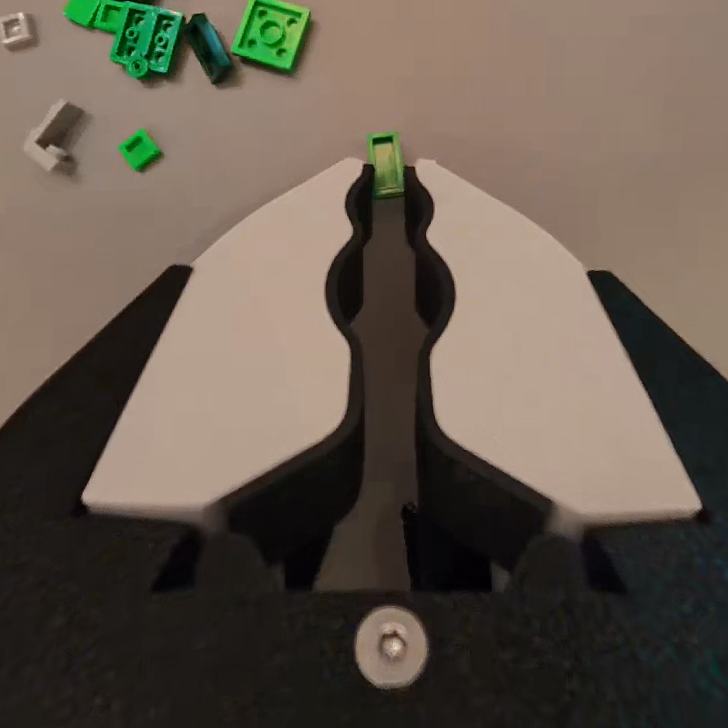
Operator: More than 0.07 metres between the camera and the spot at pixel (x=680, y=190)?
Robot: Yes.
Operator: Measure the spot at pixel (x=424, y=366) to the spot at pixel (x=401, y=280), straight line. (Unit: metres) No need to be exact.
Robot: Approximately 0.07 metres.
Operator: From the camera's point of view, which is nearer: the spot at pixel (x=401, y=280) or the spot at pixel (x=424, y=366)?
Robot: The spot at pixel (x=424, y=366).
